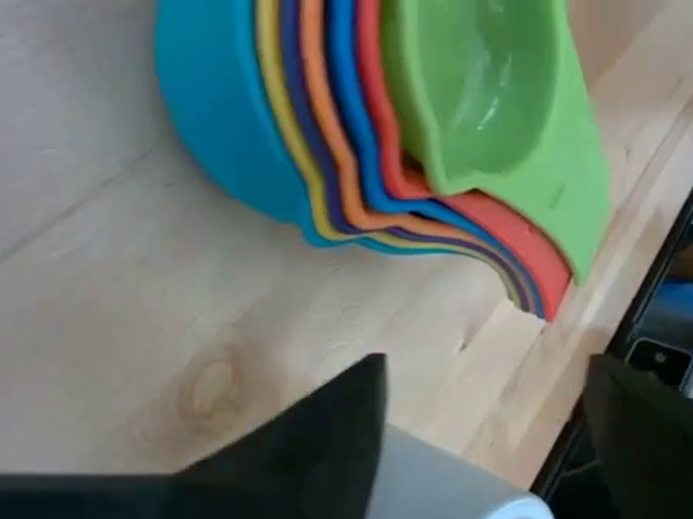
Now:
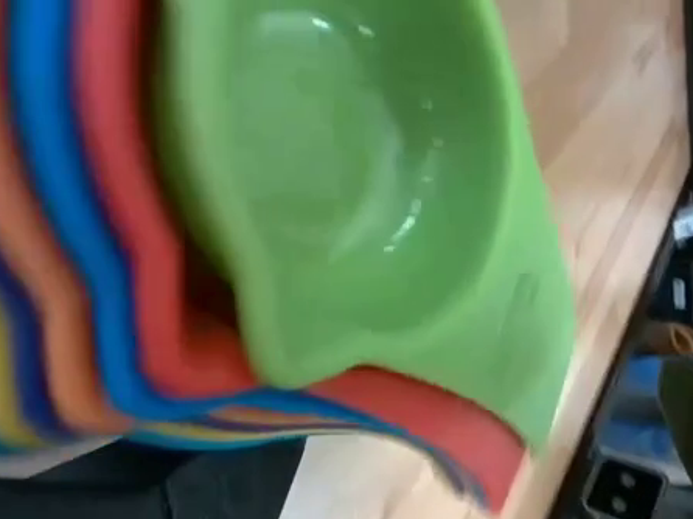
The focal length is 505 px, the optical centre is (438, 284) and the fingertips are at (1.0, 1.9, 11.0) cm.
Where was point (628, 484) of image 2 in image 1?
[661, 359]
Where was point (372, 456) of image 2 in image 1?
[459, 291]
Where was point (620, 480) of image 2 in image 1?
[654, 358]
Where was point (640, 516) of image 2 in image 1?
[672, 383]
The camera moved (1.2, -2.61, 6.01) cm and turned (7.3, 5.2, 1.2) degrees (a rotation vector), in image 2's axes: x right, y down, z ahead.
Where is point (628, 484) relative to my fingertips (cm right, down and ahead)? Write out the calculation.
In image 1: (661, 359)
Lens distortion: small
Corrected for the turn = (661, 359) rotated by (-7.3, -5.2, -1.2) degrees = (615, 418)
Disparity in y = 418 - 484 = -66 px
Pixels from centre = 418 - 284 = 134 px
Depth = (focal length · move down - pixels from centre · move ahead) / disparity = (505 · (-2.61) - 134 · 6.01) / (-66) = (-1318.05 - 805.34) / (-66) = -2123.39 / (-66) = 32.2 cm
Right of the camera ≈ 12.2 cm
Down from the camera ≈ 12.8 cm
From the fingertips = (right, down, depth) - fingertips = (12.2, 12.8, 32.2) - (1.0, 1.9, 11.0) = (11.2, 10.9, 21.2) cm
Between the fingers? no
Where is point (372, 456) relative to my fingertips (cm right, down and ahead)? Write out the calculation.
In image 1: (459, 291)
Lens distortion: small
Corrected for the turn = (459, 291) rotated by (-7.3, -5.2, -1.2) degrees = (414, 356)
Disparity in y = 356 - 456 = -100 px
Pixels from centre = 356 - 284 = 72 px
Depth = (focal length · move down - pixels from centre · move ahead) / disparity = (505 · (-2.61) - 72 · 6.01) / (-100) = (-1318.05 - 432.72) / (-100) = -1750.77 / (-100) = 17.5 cm
Right of the camera = (x - centre x) · depth / focal length = (372 - 438) · 17.5 / 505 = -2.3 cm
Down from the camera = (y - centre y) · depth / focal length = (456 - 284) · 17.5 / 505 = 6.0 cm
From the fingertips = (right, down, depth) - fingertips = (-2.3, 6.0, 17.5) - (1.0, 1.9, 11.0) = (-3.3, 4.1, 6.5) cm
Between the fingers? no
